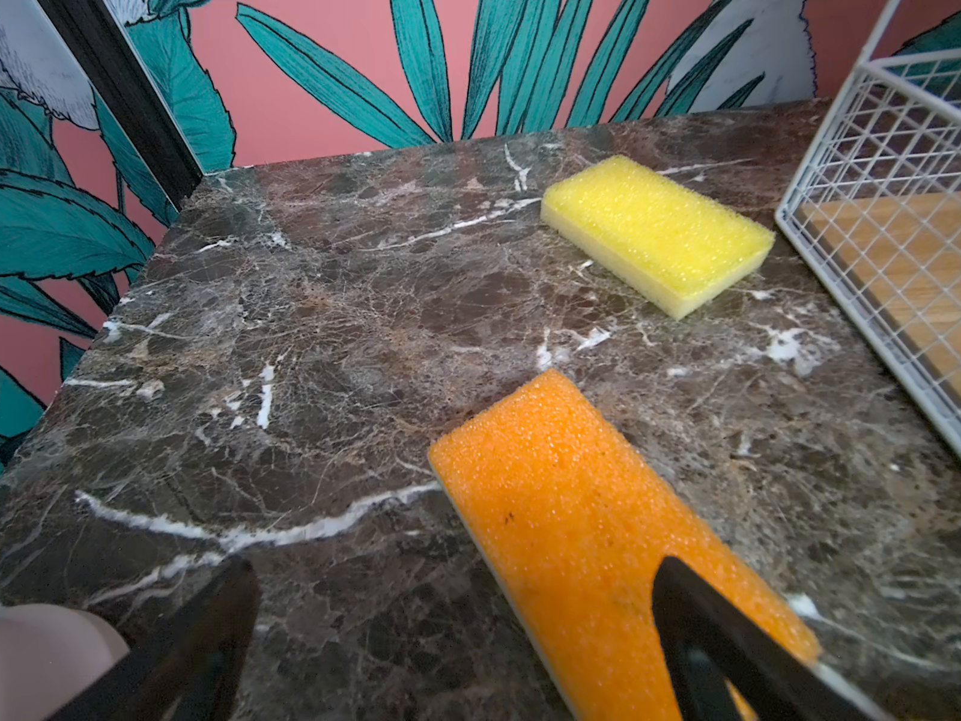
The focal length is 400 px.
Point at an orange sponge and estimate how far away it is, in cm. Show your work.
Position in the image: (573, 517)
Opposite edges: (520, 618), (690, 510)
Size in the image = sqrt((690 - 520)^2 + (618 - 510)^2) = 201 px
Actual size ≈ 6.7 cm
Distance = focal length * actual size / size in the image = 400 * 6.7 / 201 = 13.3 cm
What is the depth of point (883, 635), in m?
0.130
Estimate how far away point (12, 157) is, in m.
0.273
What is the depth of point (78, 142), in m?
0.323
